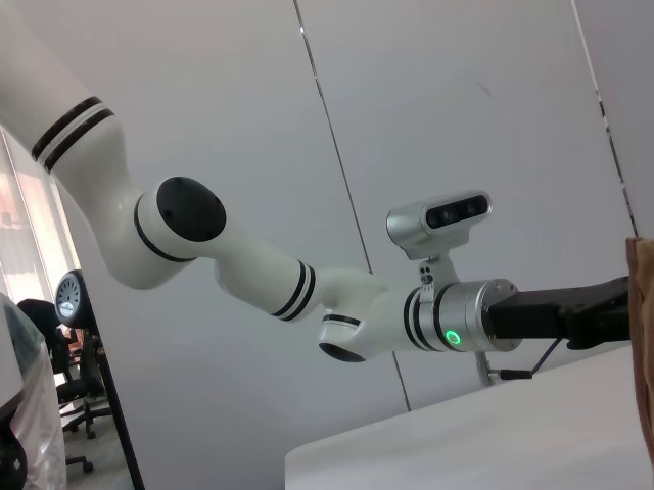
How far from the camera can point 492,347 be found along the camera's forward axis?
0.522 metres

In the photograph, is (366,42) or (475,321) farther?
(366,42)

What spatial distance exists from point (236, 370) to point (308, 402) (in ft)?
0.377

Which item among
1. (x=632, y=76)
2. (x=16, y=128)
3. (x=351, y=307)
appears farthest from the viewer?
(x=632, y=76)

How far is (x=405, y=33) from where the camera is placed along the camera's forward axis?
35.44 inches

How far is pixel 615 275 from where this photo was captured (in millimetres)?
924

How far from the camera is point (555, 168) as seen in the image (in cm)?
91.7

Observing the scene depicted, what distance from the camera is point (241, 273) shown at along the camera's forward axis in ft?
1.841

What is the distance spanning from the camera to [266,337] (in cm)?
90.2

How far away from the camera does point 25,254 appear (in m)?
5.117

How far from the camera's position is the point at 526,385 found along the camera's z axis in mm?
865

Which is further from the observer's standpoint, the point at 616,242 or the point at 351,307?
the point at 616,242

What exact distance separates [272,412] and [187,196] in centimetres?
49.0

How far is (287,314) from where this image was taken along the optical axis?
606 millimetres

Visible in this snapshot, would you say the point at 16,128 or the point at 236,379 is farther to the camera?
the point at 236,379

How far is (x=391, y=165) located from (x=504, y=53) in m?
0.233

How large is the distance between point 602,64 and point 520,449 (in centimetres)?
56.3

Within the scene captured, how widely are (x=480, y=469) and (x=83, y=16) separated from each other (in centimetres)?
77.4

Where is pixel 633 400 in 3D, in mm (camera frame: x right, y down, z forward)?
(339, 175, 707)

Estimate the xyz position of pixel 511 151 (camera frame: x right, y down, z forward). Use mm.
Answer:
(261, -139, 912)

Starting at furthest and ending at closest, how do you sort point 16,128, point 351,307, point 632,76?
point 632,76
point 351,307
point 16,128

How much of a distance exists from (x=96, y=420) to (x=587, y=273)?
535.4 centimetres

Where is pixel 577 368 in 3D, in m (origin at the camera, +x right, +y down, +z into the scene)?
(0.343, 0.172, 0.879)
